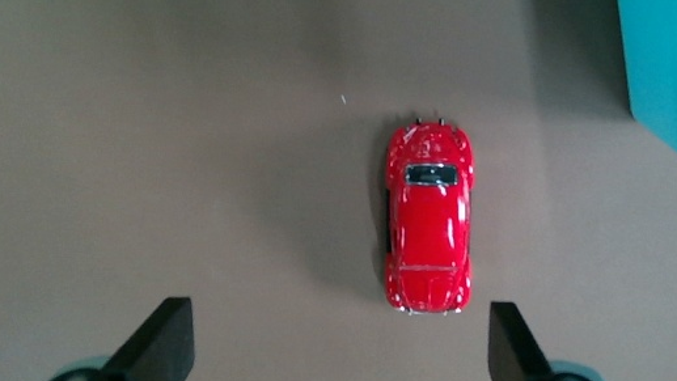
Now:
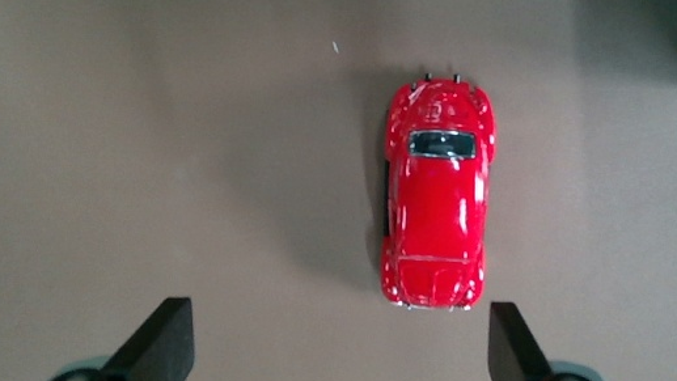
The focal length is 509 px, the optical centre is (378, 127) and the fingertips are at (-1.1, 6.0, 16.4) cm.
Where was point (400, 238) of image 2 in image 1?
[400, 253]
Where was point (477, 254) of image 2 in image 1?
[463, 264]
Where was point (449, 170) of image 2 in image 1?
[438, 195]
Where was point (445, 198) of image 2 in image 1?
[436, 218]
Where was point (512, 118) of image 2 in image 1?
[487, 151]
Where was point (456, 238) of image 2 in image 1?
[445, 251]
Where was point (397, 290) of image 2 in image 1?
[399, 296]
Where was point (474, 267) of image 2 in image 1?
[462, 275]
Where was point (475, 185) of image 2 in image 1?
[459, 207]
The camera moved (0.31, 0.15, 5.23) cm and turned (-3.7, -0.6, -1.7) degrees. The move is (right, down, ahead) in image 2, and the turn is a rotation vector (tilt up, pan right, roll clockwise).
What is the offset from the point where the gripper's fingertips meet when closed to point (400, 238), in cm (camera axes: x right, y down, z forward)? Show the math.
Same point in image 1: (400, 253)
Lens distortion: small
Without the rotation = (400, 253) rotated by (3.7, 0.6, 1.7) degrees = (402, 219)
Shift in y = 219 - 238 = -19 px
Pixels from centre = 219 - 127 = 92 px
Depth = (focal length · move down - pixels from centre · move ahead) / shift = (509 · 0.15 - 92 · 5.23) / (-19) = (76.35 - 481.16) / (-19) = -404.81 / (-19) = 21.3 cm
Right of the camera = (x - centre x) · depth / focal length = (400 - 378) · 21.3 / 509 = 0.9 cm
Down from the camera = (y - centre y) · depth / focal length = (238 - 127) · 21.3 / 509 = 4.6 cm
From the fingertips = (right, down, depth) - fingertips = (0.9, 4.6, 21.3) - (-1.1, 6.0, 16.4) = (2.0, -1.4, 4.9) cm
Between the fingers? no
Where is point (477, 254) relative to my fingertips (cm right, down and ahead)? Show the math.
Same point in image 1: (463, 264)
Lens distortion: small
Without the rotation = (463, 264) rotated by (3.7, 0.6, 1.7) degrees = (464, 232)
Shift in y = 232 - 254 = -22 px
Pixels from centre = 232 - 127 = 105 px
Depth = (focal length · move down - pixels from centre · move ahead) / shift = (509 · 0.15 - 105 · 5.23) / (-22) = (76.35 - 549.15) / (-22) = -472.8 / (-22) = 21.5 cm
Right of the camera = (x - centre x) · depth / focal length = (477 - 378) · 21.5 / 509 = 4.2 cm
Down from the camera = (y - centre y) · depth / focal length = (254 - 127) · 21.5 / 509 = 5.4 cm
From the fingertips = (right, down, depth) - fingertips = (4.2, 5.4, 21.5) - (-1.1, 6.0, 16.4) = (5.3, -0.6, 5.1) cm
Between the fingers? no
